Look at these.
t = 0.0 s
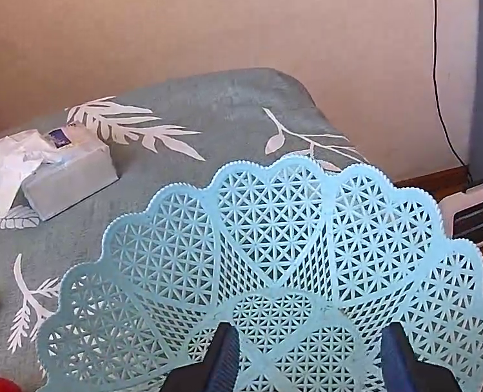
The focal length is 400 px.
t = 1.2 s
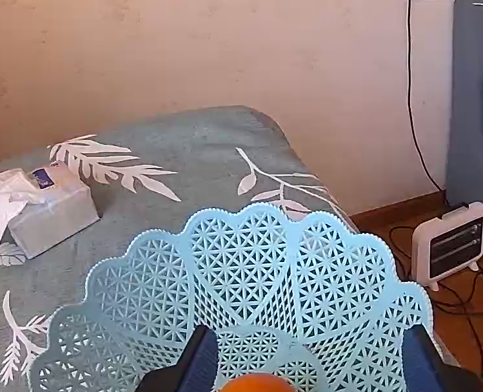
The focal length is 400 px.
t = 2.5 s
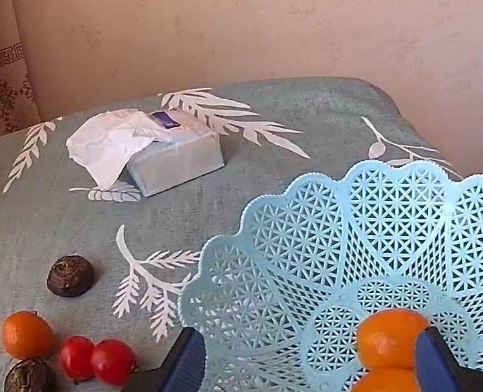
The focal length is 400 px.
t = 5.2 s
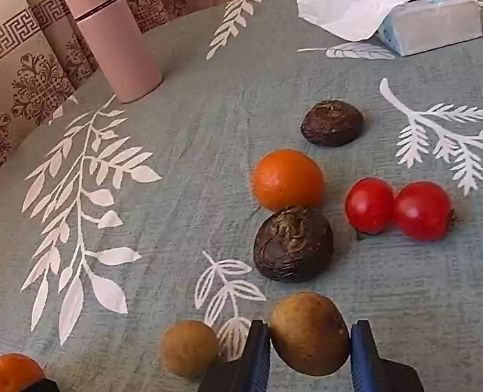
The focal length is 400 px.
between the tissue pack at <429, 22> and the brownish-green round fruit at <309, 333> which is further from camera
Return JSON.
{"value": "tissue pack"}
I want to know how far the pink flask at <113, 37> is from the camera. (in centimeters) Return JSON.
{"value_cm": 43.1}
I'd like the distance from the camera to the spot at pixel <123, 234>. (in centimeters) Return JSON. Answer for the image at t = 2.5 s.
{"value_cm": 34.7}
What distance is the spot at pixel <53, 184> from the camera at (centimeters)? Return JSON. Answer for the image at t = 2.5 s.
{"value_cm": 46.0}
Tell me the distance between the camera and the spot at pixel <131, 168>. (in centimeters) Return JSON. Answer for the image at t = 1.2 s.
{"value_cm": 48.9}
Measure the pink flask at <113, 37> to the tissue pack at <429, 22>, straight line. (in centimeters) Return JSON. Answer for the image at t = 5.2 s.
{"value_cm": 34.2}
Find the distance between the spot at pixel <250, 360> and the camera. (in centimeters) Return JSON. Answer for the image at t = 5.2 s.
{"value_cm": 9.5}
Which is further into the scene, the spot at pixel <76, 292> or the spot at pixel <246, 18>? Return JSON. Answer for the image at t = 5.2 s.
{"value": "spot at pixel <246, 18>"}
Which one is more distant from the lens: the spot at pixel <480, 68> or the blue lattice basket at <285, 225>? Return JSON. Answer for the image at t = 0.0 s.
{"value": "spot at pixel <480, 68>"}
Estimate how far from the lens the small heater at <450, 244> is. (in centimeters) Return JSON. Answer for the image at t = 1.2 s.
{"value_cm": 113.7}
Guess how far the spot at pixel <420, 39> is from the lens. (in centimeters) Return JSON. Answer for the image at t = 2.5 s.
{"value_cm": 107.3}
